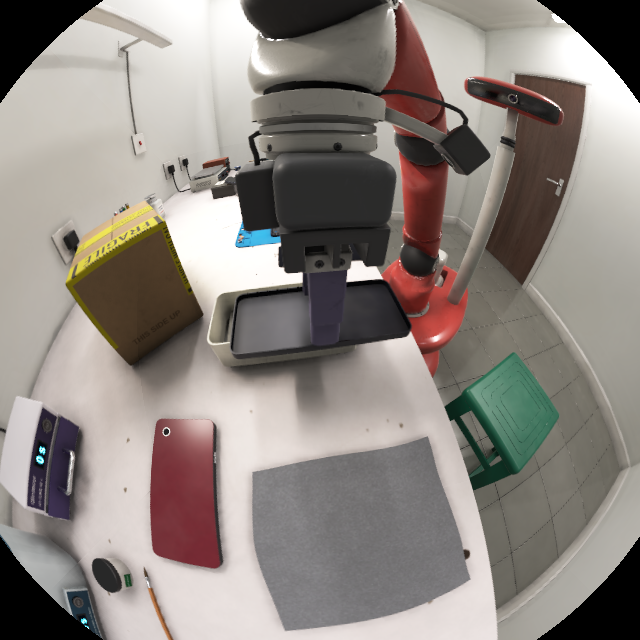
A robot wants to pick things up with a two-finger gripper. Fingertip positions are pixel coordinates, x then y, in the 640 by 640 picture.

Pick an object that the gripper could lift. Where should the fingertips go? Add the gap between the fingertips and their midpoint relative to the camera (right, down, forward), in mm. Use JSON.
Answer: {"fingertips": [[106, 548], [130, 598]], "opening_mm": 61, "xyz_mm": [-203, 255, 58]}

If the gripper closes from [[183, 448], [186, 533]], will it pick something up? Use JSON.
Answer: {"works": false, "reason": "too_narrow"}

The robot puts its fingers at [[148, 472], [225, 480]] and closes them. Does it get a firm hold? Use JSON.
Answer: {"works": true}

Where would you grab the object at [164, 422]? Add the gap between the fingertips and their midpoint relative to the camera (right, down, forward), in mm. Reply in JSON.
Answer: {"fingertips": [[148, 484], [226, 494]], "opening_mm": 90, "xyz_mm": [-128, 160, 150]}

